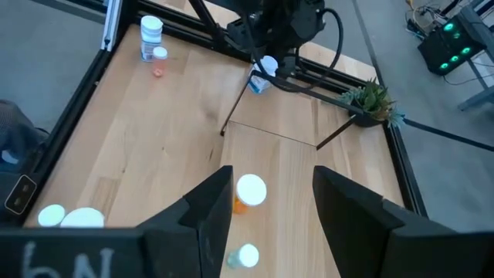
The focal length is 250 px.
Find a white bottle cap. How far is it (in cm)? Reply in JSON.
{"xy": [251, 185], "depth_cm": 35.9}
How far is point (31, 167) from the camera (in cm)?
35.5
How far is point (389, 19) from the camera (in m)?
3.433
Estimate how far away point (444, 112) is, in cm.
268.2
